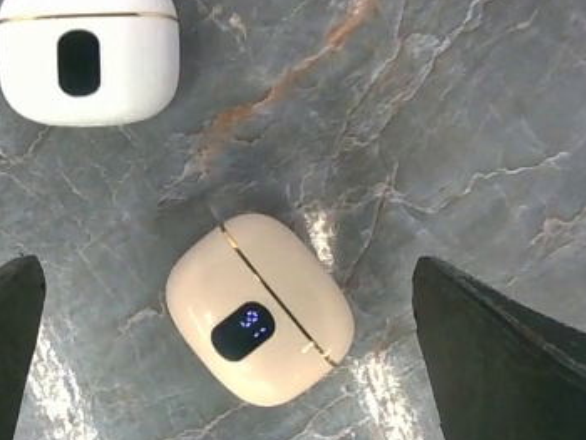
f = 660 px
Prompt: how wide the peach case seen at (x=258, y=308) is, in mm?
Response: Roughly 52mm.

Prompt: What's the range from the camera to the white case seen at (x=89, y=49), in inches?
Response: I'd estimate 7in.

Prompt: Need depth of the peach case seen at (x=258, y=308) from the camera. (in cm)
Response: Estimated at 18cm.

